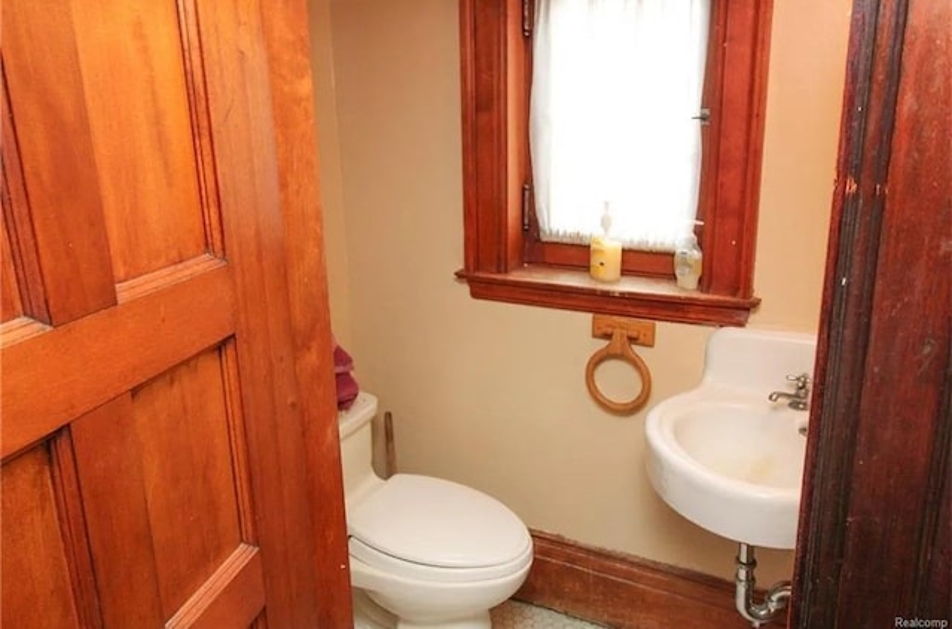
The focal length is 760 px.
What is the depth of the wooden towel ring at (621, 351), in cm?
195.1
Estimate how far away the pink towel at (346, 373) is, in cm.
199.8
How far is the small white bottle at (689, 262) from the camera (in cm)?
185.0
